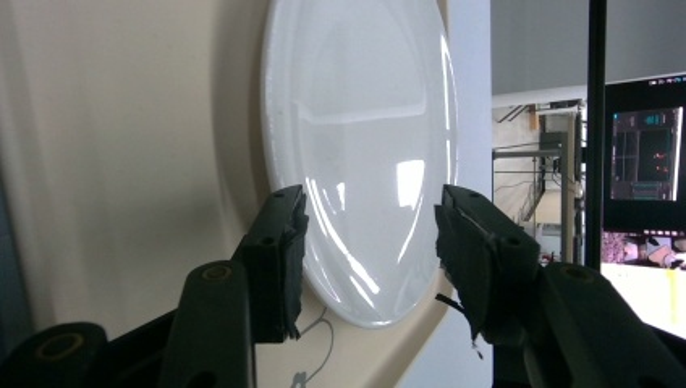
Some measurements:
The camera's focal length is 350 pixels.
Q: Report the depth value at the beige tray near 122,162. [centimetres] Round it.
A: Approx. 9 cm.
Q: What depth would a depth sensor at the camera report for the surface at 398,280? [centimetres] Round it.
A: Approx. 21 cm.
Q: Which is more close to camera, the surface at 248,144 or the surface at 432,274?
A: The surface at 248,144.
